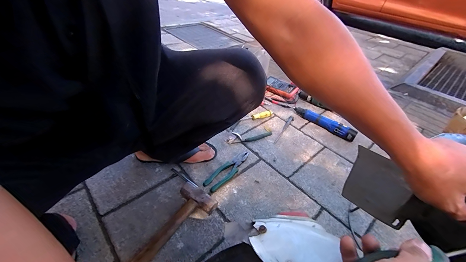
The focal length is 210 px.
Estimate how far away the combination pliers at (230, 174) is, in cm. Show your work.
Edges: (205, 186), (248, 152)
Real span across the view ≈ 18.1 cm
Span in pixels = sqrt((248 - 205)^2 + (186 - 152)^2) = 55 px
Depth = focal length * real span / span in pixels = 210 * 18.1 / 55 = 69.1 cm
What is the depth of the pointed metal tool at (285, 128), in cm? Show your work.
Edges: (293, 116), (273, 142)
Real span across the view ≈ 14.0 cm
Span in pixels = sqrt((293 - 273)^2 + (142 - 116)^2) = 33 px
Depth = focal length * real span / span in pixels = 210 * 14.0 / 33 = 89.1 cm
